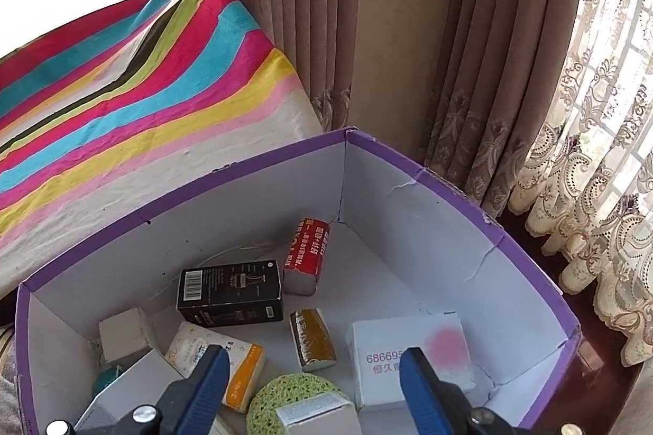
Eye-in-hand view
Packing a shelf left to right in the order shown in the photo, does the red packet at (308, 253) go in before or after the barcode at (192, 285)?
after

Trimming one side off the image so that the barcode at (192, 285) stays in, which side goes, the left or right?
right

